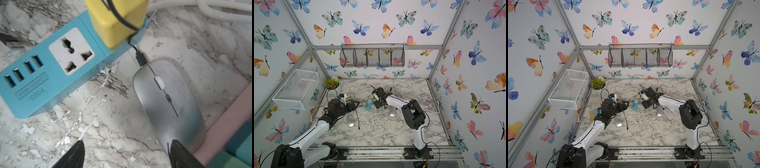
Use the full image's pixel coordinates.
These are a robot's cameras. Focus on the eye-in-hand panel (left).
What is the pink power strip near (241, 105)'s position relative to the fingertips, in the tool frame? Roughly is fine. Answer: 14 centimeters to the right, 0 centimeters up, 5 centimeters forward
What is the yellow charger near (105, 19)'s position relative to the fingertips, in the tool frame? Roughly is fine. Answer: 1 centimeter to the left, 9 centimeters up, 1 centimeter forward
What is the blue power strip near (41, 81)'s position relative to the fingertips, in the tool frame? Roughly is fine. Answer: 8 centimeters to the left, 4 centimeters up, 3 centimeters forward
